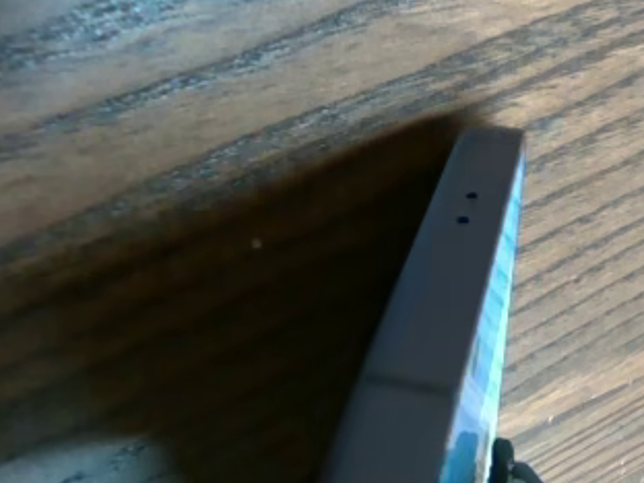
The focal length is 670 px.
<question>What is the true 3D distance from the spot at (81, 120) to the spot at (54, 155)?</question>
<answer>0.004 m</answer>
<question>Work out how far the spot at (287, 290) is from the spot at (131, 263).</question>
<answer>0.020 m</answer>
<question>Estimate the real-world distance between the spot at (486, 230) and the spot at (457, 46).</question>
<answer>0.024 m</answer>
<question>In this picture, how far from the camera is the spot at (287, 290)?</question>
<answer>0.088 m</answer>
